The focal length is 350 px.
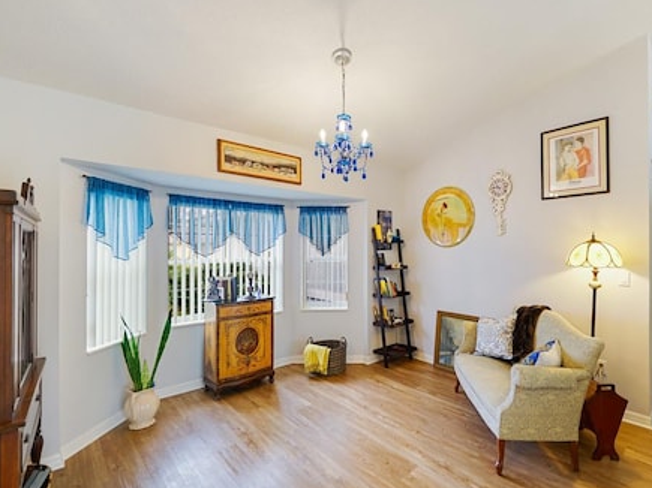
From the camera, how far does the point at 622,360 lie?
2564 millimetres

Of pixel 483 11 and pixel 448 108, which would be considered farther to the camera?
pixel 448 108

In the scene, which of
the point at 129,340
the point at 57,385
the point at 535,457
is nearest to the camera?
the point at 535,457

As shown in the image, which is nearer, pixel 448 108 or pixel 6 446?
pixel 6 446

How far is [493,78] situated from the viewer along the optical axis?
9.65 feet

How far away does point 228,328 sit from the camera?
370 cm

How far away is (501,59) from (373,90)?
1.10 metres

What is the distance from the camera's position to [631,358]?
2512 millimetres

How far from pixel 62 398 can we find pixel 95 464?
517mm

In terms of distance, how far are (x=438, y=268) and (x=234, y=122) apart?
2811 millimetres

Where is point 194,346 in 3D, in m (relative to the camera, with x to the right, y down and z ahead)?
(-1.33, 1.09, 3.98)

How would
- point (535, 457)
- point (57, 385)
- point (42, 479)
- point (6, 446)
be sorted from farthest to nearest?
point (57, 385) → point (535, 457) → point (42, 479) → point (6, 446)

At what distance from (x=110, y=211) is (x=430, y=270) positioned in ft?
11.1

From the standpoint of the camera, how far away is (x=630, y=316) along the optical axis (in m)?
2.52

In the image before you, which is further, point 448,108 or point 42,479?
point 448,108

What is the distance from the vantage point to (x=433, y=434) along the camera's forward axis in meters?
2.64

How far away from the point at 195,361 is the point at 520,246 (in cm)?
366

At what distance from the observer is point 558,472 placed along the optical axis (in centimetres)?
205

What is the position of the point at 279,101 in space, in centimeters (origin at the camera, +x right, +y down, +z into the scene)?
(-36, -126, 313)

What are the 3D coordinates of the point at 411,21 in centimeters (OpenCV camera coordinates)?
(61, -152, 228)

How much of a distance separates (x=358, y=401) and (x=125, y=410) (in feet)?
6.45

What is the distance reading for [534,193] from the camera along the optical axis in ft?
10.5

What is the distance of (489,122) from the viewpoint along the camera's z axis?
11.8 ft
